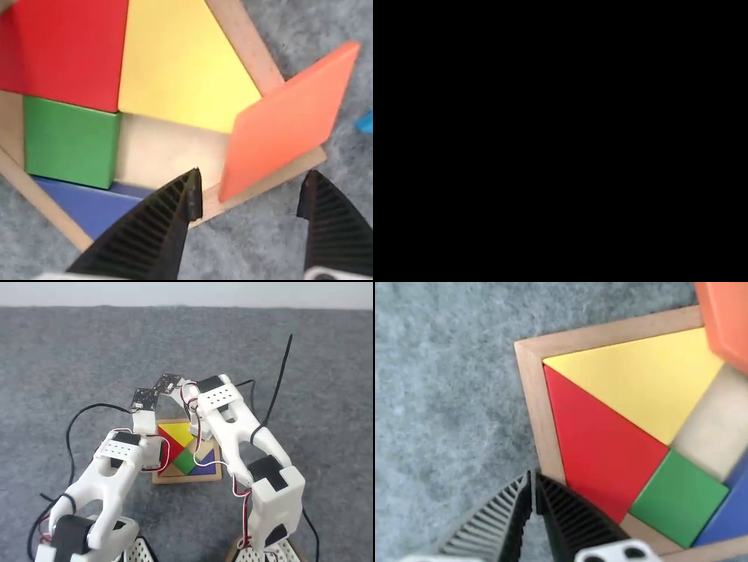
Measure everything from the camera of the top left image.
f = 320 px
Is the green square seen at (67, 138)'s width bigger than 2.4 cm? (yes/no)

Yes

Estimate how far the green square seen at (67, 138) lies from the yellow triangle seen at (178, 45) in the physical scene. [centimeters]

6.8

